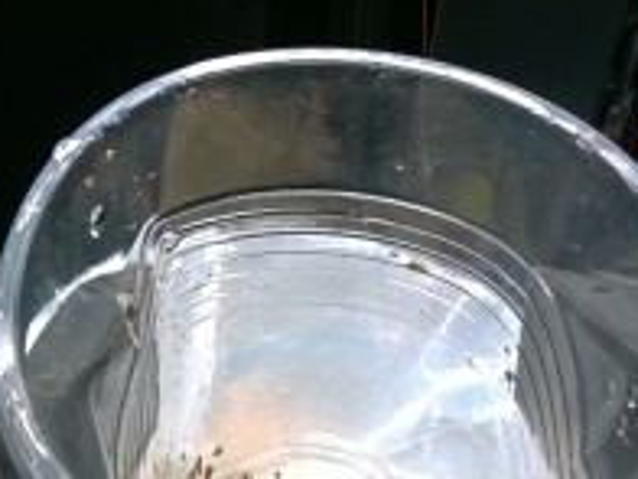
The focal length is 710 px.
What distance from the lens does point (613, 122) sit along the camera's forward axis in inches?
74.77

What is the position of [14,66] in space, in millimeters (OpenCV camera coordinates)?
(-421, -238, 959)

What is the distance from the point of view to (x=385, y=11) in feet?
4.737

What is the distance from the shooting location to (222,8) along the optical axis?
46.66 inches

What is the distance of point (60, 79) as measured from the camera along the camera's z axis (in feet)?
3.326

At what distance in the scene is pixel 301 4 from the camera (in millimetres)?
1275

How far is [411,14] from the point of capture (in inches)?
58.37

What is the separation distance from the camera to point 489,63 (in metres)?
1.499

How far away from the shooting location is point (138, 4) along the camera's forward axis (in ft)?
3.477

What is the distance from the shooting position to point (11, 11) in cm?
92.8
